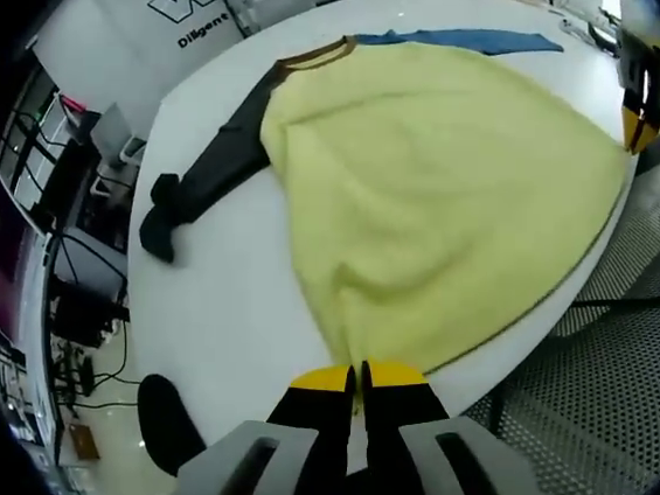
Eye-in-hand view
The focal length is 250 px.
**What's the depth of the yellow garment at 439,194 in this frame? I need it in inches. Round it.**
Approximately 6 inches

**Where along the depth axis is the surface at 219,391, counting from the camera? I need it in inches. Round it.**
Approximately 6 inches

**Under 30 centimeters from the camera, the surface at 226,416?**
Yep

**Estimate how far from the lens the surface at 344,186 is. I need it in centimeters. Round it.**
Approximately 17 centimeters

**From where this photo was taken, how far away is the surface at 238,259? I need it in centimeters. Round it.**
Approximately 19 centimeters

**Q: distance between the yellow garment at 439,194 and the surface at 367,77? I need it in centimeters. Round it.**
Approximately 19 centimeters

